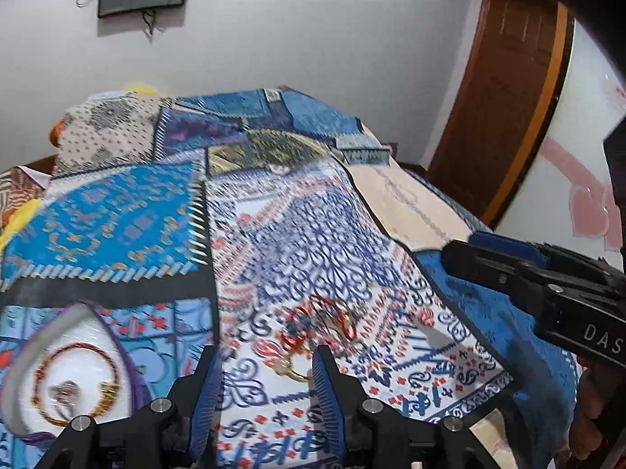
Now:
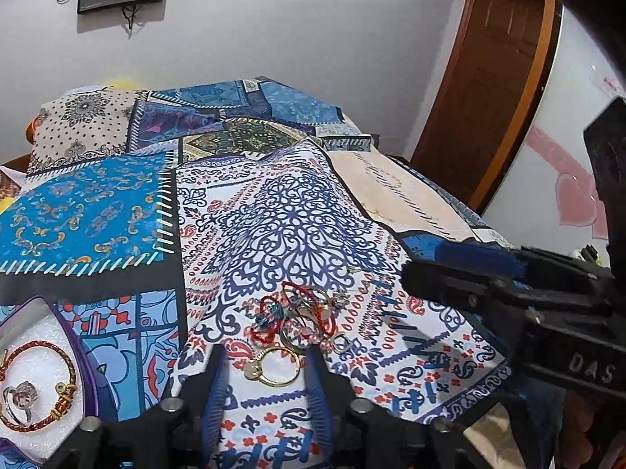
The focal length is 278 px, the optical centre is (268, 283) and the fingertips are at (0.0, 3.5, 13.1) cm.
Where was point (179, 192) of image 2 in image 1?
[209, 205]
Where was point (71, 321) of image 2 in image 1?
[109, 325]
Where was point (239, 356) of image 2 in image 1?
[269, 355]
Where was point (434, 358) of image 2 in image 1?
[441, 365]
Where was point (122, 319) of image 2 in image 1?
[159, 324]
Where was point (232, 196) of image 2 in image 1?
[260, 211]
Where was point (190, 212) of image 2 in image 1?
[221, 225]
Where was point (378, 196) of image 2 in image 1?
[396, 213]
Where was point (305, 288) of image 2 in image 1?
[329, 300]
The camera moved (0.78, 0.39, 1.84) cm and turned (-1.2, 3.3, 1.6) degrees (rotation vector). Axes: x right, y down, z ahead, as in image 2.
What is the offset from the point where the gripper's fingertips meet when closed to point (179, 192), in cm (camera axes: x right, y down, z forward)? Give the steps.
In image 1: (209, 205)
Lens distortion: too large to triangulate
Estimated depth ≈ 24.5 cm
Right of the camera ≈ -8.5 cm
Down from the camera ≈ -8.7 cm
Offset = (right, down, depth) − fingertips = (-8.5, -8.7, 24.5) − (0.0, 3.5, 13.1) = (-8.5, -12.2, 11.4) cm
Between the fingers? no
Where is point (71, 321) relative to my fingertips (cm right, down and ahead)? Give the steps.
In image 1: (109, 325)
Lens distortion: too large to triangulate
Estimated depth ≈ 15.5 cm
Right of the camera ≈ -13.6 cm
Down from the camera ≈ 2.6 cm
Offset = (right, down, depth) − fingertips = (-13.6, 2.6, 15.5) − (0.0, 3.5, 13.1) = (-13.6, -0.9, 2.4) cm
Between the fingers? no
